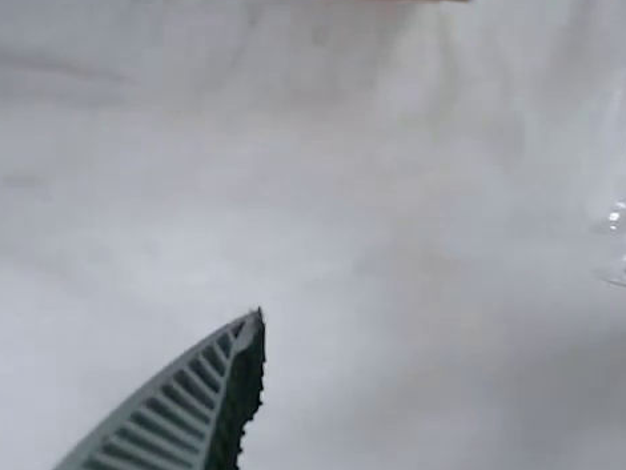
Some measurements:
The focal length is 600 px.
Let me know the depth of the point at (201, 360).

That's 11.0 cm.

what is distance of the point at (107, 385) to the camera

Roughly 22.2 cm.

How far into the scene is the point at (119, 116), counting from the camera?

It's about 17.5 cm away.

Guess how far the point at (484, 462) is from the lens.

Maybe 24.0 cm.

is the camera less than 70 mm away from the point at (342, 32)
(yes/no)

No.

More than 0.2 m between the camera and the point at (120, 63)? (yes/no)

No.

